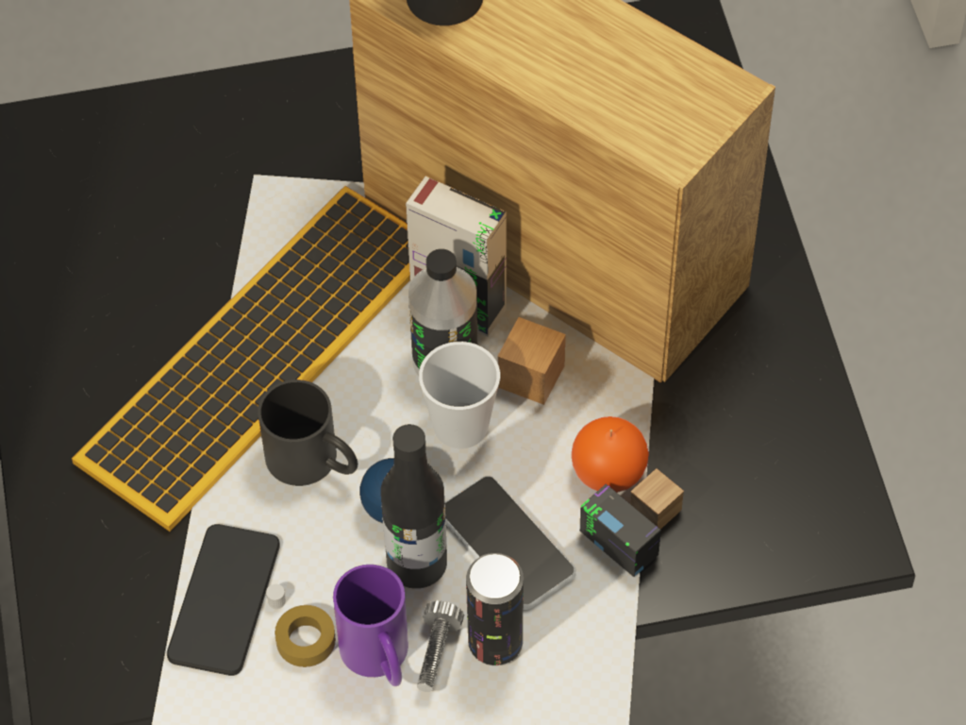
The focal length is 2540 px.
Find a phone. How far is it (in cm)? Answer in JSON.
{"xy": [224, 599], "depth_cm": 247.1}
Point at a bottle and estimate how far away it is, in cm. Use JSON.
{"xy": [413, 513], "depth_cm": 236.6}
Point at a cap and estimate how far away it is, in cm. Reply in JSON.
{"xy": [275, 597], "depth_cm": 245.9}
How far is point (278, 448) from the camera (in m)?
2.50
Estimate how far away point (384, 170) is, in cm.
267.9
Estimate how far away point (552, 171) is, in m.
2.46
